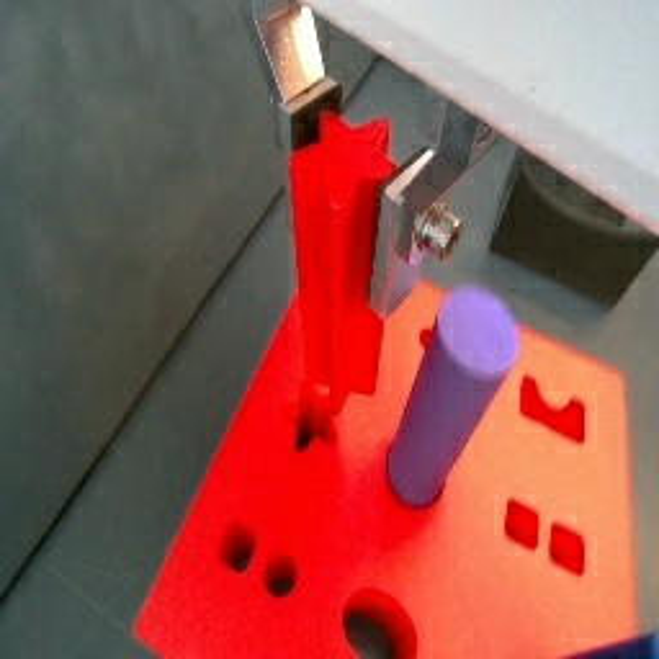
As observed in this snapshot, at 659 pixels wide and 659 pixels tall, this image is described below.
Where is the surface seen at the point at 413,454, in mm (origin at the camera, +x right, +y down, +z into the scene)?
(46, 46, 201)

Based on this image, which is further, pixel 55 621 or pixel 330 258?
pixel 55 621

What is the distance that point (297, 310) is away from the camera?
28.8 centimetres

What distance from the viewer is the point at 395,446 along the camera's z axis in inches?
8.77

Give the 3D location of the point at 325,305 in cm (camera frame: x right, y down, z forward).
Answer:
(0.1, -0.7, 14.3)

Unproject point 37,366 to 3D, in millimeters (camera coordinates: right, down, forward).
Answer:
(-179, 16, 252)

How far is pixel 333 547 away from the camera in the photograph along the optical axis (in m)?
0.214

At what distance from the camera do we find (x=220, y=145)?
1.187 feet

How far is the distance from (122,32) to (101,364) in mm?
192

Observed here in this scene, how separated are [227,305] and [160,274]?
58mm

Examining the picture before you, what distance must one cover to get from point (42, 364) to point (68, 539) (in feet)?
0.279

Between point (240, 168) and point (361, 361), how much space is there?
263mm

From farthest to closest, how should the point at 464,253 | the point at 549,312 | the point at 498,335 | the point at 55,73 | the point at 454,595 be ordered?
the point at 464,253 > the point at 549,312 > the point at 55,73 > the point at 454,595 > the point at 498,335

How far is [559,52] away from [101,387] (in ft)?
0.966

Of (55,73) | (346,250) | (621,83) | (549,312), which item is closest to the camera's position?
(621,83)

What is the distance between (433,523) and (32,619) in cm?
23.5

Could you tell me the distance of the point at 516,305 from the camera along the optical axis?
371 mm

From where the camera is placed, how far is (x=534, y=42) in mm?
64

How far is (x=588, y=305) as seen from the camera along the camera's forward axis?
0.378 metres

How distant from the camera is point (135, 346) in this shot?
29.7cm

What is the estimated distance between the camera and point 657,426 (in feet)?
1.051

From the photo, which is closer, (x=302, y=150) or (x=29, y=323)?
(x=302, y=150)
